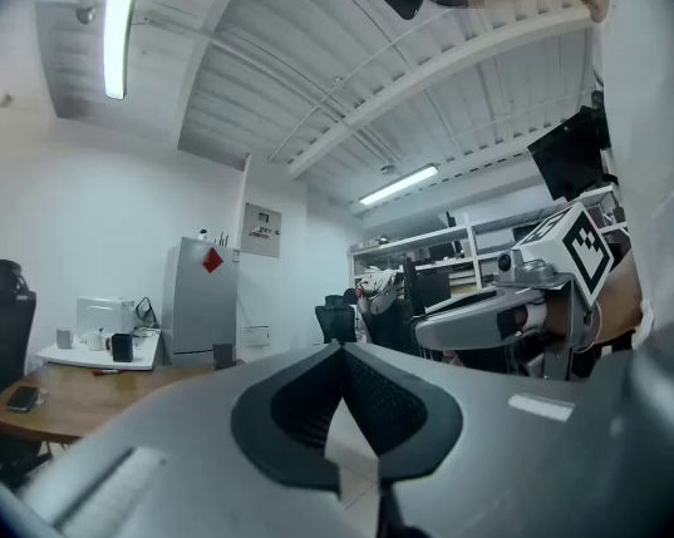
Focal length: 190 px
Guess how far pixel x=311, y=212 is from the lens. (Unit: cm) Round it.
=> 303 centimetres
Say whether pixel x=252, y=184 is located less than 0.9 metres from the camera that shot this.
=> no
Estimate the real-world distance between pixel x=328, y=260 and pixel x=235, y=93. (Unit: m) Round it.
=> 2.58 metres
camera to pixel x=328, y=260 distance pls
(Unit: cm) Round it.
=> 315 centimetres
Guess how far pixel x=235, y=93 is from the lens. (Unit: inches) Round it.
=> 50 inches
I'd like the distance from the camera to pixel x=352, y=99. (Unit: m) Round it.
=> 1.48 metres
